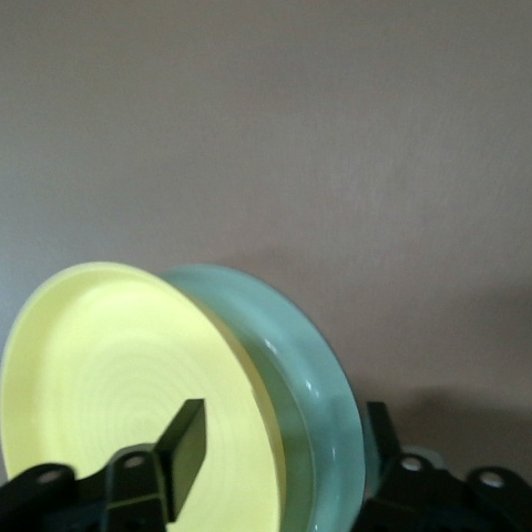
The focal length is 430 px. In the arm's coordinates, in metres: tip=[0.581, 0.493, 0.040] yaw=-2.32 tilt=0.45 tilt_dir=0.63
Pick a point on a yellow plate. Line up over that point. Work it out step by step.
Yellow plate: pixel (125, 388)
Where the gripper would land: (330, 391)
Gap right in the picture ~ -0.117 m
Gap up in the picture ~ -0.009 m
Picture right, in the arm's axes = (cos(yaw), sin(yaw)) = (cos(-2.32), sin(-2.32)) = (-0.681, -0.732)
Picture up, in the arm's axes = (-sin(yaw), cos(yaw)) = (0.732, -0.681)
Move = gap right * picture right + gap up * picture up = -0.117 * (-0.681, -0.732) + (-0.009) * (0.732, -0.681) = (0.073, 0.092) m
Goal = tip + move = (0.581, 0.493) + (0.073, 0.092) = (0.654, 0.585) m
Length of the move = sqrt(0.073**2 + 0.092**2) = 0.117 m
Lined up to begin with (within 0.02 m)? 0.117 >= 0.02, so no
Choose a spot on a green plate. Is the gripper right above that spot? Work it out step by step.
Green plate: pixel (304, 388)
Where the gripper would land: (330, 391)
Gap right in the picture ~ -0.012 m
Gap up in the picture ~ 0.001 m
Picture right, in the arm's axes = (cos(yaw), sin(yaw)) = (cos(-2.32), sin(-2.32)) = (-0.681, -0.732)
Picture up, in the arm's axes = (-sin(yaw), cos(yaw)) = (0.732, -0.681)
Move = gap right * picture right + gap up * picture up = -0.012 * (-0.681, -0.732) + 0.001 * (0.732, -0.681) = (0.009, 0.008) m
Goal = tip + move = (0.581, 0.493) + (0.009, 0.008) = (0.590, 0.501) m
Length of the move = sqrt(0.009**2 + 0.008**2) = 0.012 m
Lined up (within 0.02 m)? 0.012 < 0.02, so yes
